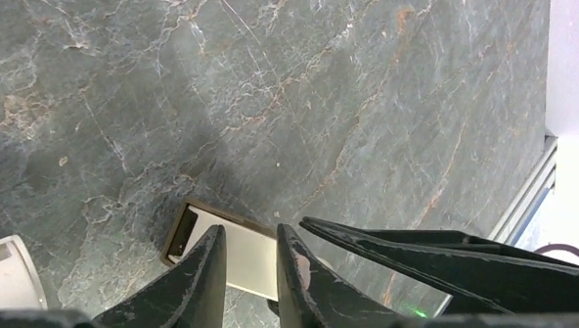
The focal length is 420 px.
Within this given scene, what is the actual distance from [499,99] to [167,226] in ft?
1.119

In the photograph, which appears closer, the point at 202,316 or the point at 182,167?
the point at 202,316

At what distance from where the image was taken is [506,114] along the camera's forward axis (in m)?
0.417

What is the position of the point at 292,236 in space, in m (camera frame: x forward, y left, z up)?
(0.127, -0.001, -0.022)

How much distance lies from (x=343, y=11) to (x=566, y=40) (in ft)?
1.262

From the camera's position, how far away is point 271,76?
0.194m

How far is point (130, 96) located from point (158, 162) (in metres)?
0.027

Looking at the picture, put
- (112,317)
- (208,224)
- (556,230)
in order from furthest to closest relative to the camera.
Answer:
1. (556,230)
2. (208,224)
3. (112,317)

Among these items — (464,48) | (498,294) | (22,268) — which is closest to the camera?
(22,268)

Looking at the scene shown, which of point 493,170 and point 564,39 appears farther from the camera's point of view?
point 564,39

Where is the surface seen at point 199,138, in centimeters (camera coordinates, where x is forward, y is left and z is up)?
(17.2, 3.7, 1.0)

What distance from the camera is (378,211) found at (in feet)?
0.938

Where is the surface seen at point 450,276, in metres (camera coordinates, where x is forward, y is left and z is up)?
(0.147, -0.055, -0.039)

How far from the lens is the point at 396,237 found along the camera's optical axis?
0.190 meters

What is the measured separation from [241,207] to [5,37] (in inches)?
4.49

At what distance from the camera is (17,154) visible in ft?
0.406

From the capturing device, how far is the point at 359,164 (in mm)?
258

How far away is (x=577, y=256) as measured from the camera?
0.626 m

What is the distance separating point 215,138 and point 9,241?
0.087 meters

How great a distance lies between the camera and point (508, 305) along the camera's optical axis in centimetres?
13.4

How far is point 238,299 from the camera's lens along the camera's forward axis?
20.6 cm

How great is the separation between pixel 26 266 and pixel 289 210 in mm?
132

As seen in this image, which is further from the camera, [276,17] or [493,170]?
[493,170]
